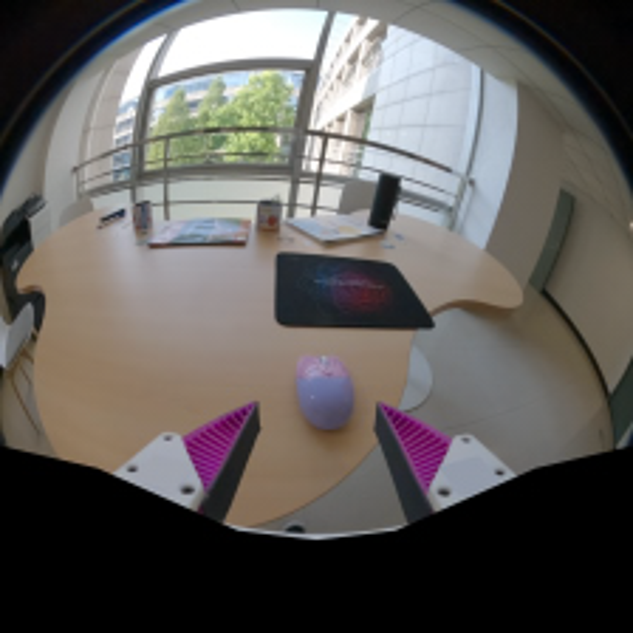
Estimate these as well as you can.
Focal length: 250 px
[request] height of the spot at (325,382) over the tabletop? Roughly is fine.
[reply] 3cm
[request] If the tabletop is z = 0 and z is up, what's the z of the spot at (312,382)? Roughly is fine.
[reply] 3cm
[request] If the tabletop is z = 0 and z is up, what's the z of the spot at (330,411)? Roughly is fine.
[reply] 3cm
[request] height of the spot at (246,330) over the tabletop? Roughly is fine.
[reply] 0cm
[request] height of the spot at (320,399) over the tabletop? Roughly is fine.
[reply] 3cm
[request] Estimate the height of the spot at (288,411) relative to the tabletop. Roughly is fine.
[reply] 0cm
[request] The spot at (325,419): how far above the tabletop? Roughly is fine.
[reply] 2cm
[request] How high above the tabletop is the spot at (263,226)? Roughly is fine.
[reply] 2cm
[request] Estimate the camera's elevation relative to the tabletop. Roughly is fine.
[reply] 25cm
